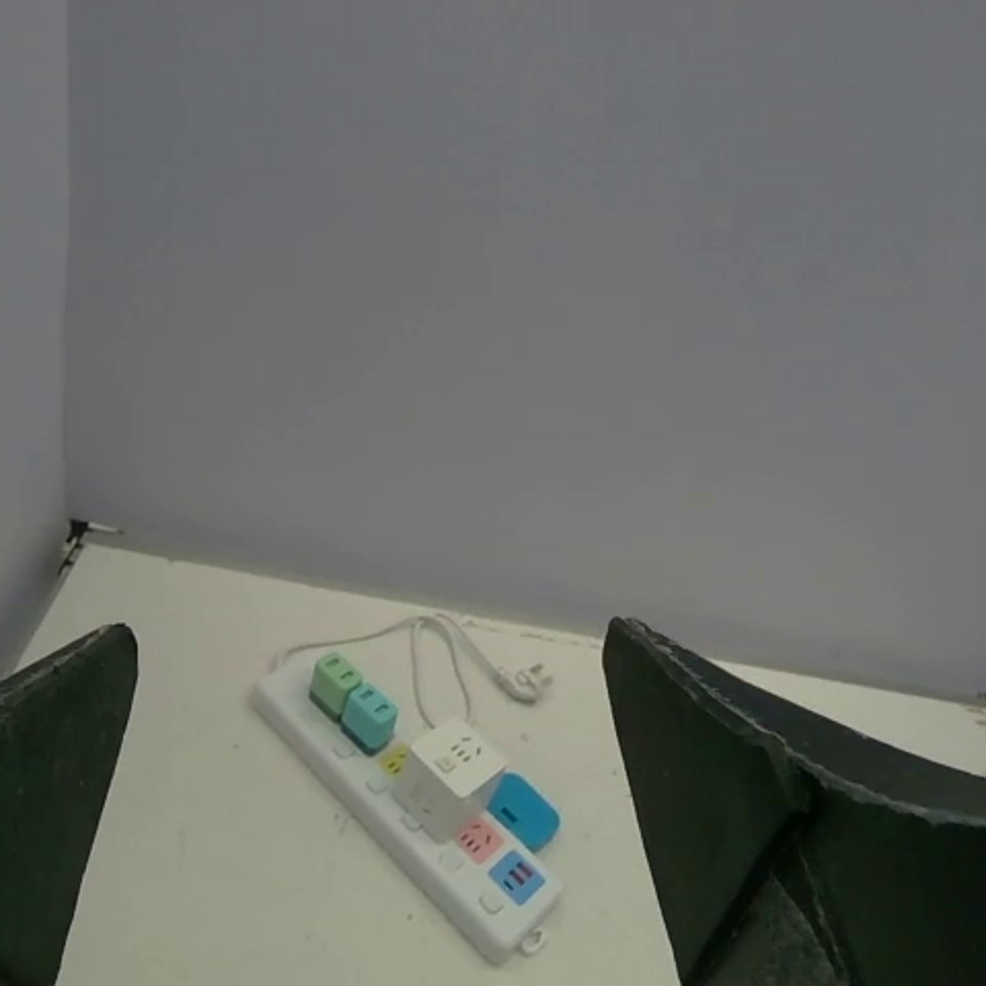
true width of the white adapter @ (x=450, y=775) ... 3.1 in.
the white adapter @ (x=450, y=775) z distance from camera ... 23.6 in.
